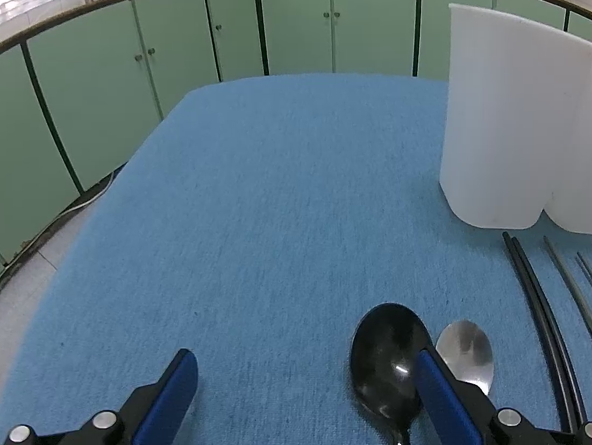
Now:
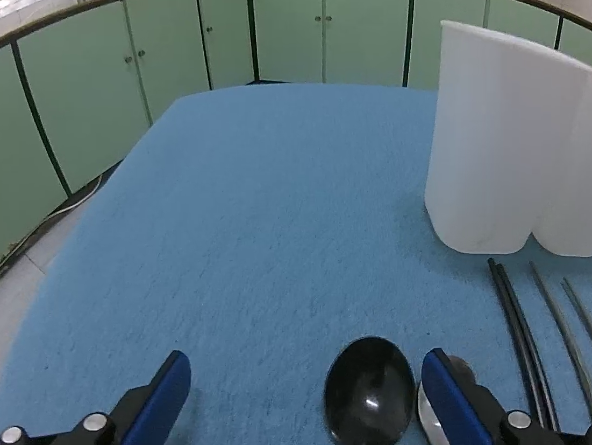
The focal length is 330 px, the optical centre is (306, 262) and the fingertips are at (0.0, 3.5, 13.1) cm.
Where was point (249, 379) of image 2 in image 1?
[268, 351]
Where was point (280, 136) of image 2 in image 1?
[290, 122]
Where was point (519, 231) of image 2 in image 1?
[532, 208]
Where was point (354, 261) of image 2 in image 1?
[371, 237]
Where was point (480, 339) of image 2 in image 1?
[500, 310]
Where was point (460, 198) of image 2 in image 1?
[472, 174]
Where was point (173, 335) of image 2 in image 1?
[192, 310]
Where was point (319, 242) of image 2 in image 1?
[335, 221]
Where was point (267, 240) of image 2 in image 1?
[283, 220]
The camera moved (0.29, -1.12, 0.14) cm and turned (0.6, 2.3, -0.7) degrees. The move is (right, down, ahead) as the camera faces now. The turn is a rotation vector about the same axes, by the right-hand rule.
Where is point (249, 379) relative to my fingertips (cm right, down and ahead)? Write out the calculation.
Match in image 1: (268, 351)
Lens distortion: too large to triangulate
Depth by eye ≈ 13.3 cm
Right of the camera ≈ -2.4 cm
Down from the camera ≈ 5.0 cm
Offset = (right, down, depth) − fingertips = (-2.4, 5.0, 13.3) − (0.0, 3.5, 13.1) = (-2.4, 1.5, 0.2) cm
Between the fingers? maybe
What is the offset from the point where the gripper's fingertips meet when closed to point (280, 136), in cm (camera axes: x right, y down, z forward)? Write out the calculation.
Match in image 1: (290, 122)
Lens distortion: too large to triangulate
Depth by eye ≈ 27.8 cm
Right of the camera ≈ -2.3 cm
Down from the camera ≈ -11.2 cm
Offset = (right, down, depth) − fingertips = (-2.3, -11.2, 27.8) − (0.0, 3.5, 13.1) = (-2.3, -14.7, 14.7) cm
Between the fingers? no
